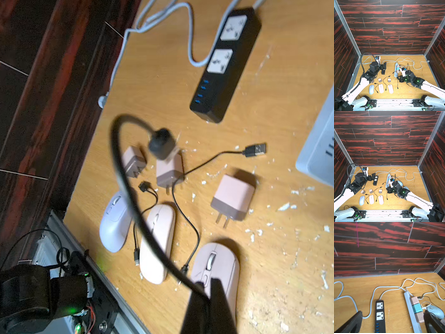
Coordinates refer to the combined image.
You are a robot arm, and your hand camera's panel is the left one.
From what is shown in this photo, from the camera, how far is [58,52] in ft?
1.981

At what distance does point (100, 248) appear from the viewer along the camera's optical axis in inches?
18.45

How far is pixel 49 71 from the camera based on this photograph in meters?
0.601

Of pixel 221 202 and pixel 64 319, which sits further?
pixel 64 319

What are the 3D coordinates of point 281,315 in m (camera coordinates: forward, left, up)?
(0.202, -0.120, -0.146)

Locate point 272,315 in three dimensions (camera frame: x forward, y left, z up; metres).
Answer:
(0.208, -0.113, -0.149)

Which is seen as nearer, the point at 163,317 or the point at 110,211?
the point at 163,317

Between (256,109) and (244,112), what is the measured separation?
18mm

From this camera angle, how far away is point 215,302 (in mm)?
77

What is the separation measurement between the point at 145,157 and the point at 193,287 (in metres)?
0.357

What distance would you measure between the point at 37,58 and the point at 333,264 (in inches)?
27.73

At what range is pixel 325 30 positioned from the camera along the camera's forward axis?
0.772ft

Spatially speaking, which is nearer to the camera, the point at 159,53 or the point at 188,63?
the point at 188,63

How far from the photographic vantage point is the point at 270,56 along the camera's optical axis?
11.14 inches

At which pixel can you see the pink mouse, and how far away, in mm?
(216, 265), 239 mm

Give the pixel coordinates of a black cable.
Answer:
(118, 161)

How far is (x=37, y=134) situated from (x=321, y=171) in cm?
65.4

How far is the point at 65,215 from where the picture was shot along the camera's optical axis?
2.045 feet

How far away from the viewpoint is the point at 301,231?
206 millimetres
